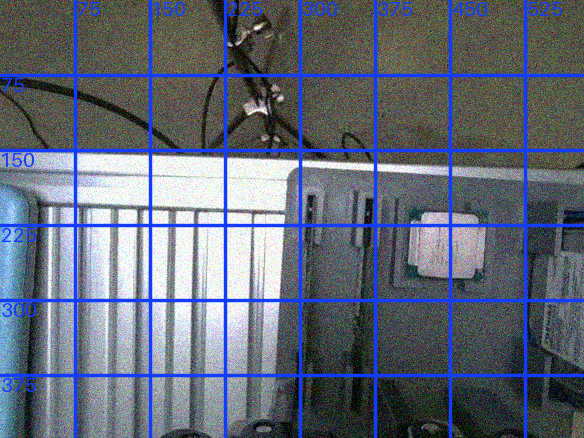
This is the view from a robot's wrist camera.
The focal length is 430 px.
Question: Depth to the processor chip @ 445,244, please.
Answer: ~10.8 in.

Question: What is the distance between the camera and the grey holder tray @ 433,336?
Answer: ~11.3 in.

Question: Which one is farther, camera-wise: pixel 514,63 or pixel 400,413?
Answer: Pixel 514,63.

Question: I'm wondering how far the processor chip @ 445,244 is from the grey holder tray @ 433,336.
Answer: ~2.5 in.

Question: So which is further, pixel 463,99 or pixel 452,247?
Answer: Pixel 463,99.

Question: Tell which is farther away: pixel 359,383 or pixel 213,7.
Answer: Pixel 213,7.

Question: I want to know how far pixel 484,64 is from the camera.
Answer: ~45.1 in.

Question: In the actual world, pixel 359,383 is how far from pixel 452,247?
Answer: ~4.2 in.

